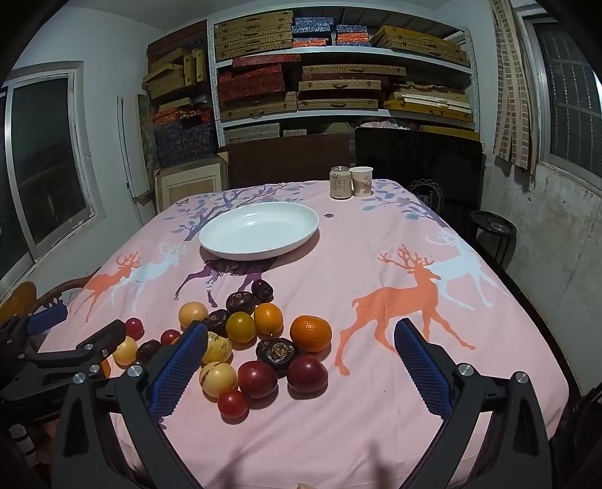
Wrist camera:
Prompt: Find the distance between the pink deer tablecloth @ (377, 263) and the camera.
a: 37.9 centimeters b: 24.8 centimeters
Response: a

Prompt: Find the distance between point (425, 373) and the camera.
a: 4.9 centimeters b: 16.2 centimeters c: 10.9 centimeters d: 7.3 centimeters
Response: d

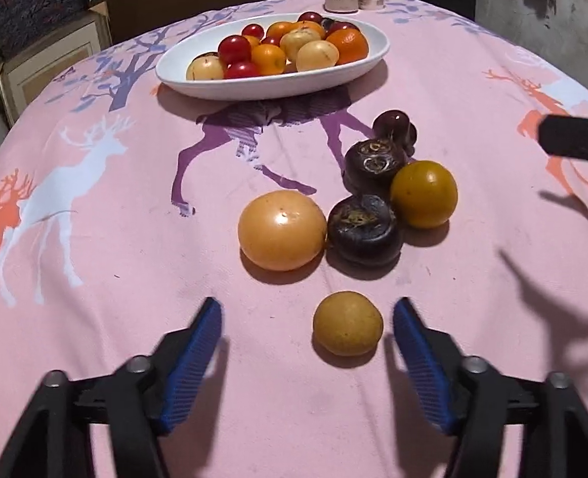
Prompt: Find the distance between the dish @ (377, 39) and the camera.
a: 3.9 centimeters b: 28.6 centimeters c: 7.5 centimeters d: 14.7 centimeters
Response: b

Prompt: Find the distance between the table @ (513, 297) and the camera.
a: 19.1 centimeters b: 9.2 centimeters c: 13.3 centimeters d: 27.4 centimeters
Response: c

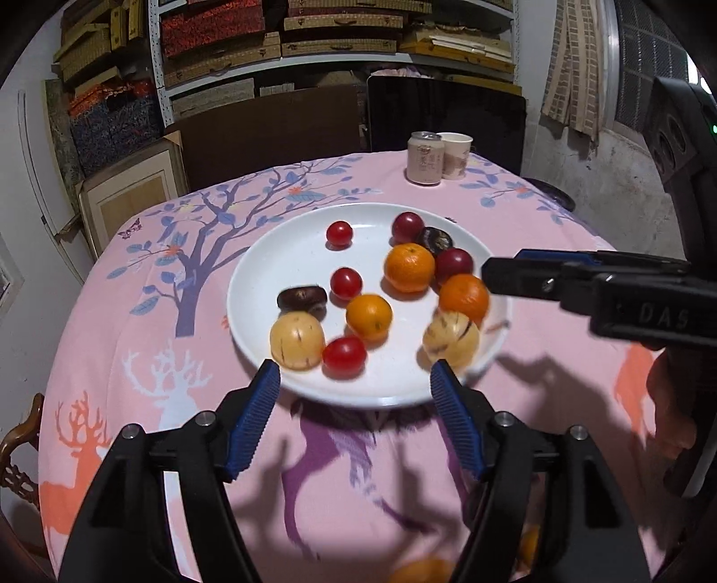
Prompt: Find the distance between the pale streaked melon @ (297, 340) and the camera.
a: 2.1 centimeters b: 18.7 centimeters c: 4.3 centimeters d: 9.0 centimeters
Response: b

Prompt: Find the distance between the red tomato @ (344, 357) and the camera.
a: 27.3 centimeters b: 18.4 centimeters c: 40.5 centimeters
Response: b

